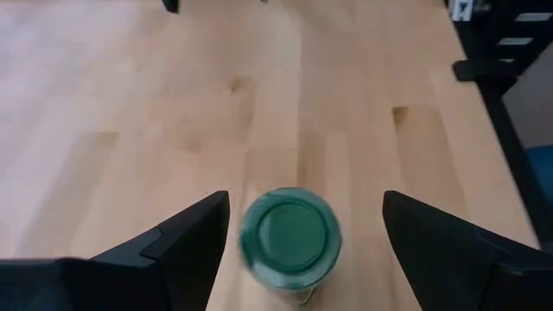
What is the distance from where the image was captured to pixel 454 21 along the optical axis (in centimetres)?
34.5

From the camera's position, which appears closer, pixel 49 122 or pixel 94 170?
pixel 94 170

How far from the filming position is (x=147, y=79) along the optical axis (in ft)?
1.084

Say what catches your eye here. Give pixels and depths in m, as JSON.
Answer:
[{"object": "green-lidded spice jar", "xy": [289, 235], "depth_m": 0.120}]

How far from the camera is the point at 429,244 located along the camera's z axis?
0.254 ft

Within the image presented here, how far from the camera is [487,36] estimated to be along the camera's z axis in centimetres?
46.2

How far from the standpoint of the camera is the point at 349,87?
0.301m

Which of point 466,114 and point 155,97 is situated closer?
point 466,114

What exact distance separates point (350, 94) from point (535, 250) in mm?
251

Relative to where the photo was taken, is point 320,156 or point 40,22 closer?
point 320,156

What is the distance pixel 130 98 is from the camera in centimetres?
31.7

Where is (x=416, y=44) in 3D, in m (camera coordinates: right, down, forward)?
(0.162, -0.135, 0.329)

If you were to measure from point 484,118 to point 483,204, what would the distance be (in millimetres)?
93

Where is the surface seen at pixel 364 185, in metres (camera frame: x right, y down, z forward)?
(0.074, 0.023, 0.243)

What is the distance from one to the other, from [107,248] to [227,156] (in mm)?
126

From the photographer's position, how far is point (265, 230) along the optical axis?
121 mm

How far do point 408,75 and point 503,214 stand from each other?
16.4 centimetres

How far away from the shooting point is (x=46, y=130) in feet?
0.991
